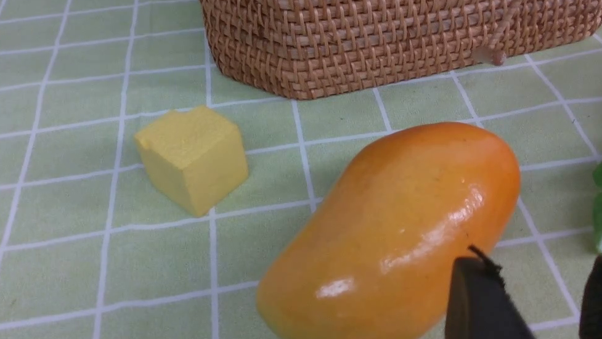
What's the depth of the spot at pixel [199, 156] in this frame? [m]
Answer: Relative to the camera, the spot at pixel [199, 156] sits at a depth of 0.251 meters.
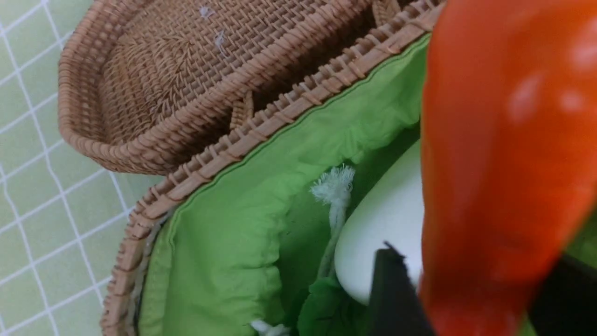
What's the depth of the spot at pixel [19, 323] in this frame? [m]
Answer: Relative to the camera, the spot at pixel [19, 323] sits at a depth of 0.344 meters.
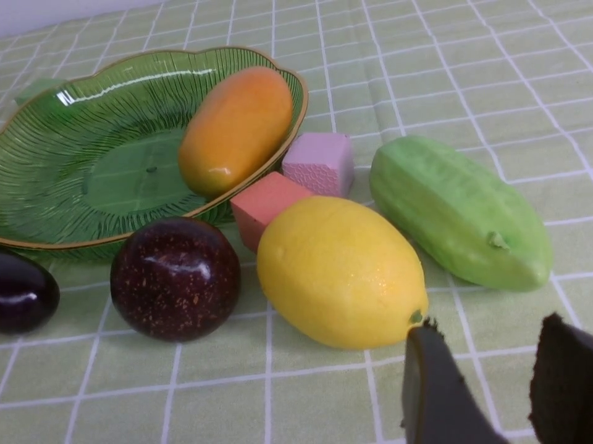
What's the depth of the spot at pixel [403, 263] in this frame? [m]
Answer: Relative to the camera, the spot at pixel [403, 263] sits at a depth of 0.262 meters.
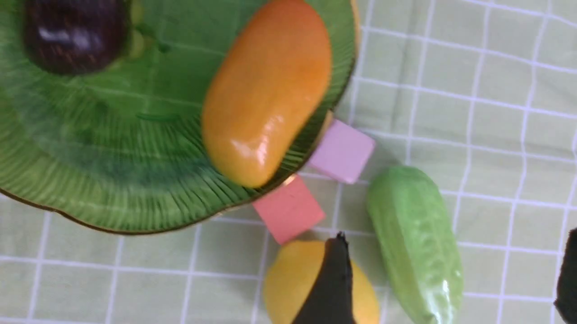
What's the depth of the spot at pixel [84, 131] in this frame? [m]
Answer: Relative to the camera, the spot at pixel [84, 131] sits at a depth of 0.285 meters.
